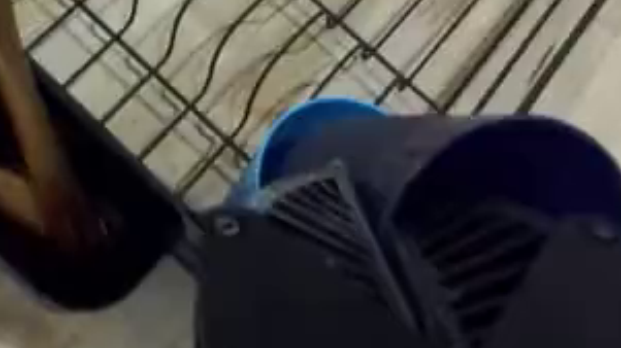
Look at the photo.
The surface at (x=219, y=48) sits 39.6 centimetres from the camera.
The surface at (x=83, y=95) appears at a camera distance of 38.8 centimetres.
Relative to the surface at (x=3, y=167), the surface at (x=116, y=336) is further back by 10.0 centimetres.
By my estimate, the surface at (x=17, y=190) is 26.2 centimetres from the camera.
From the camera's viewpoint, the closer of the surface at (x=407, y=21) and the surface at (x=215, y=188) is the surface at (x=215, y=188).
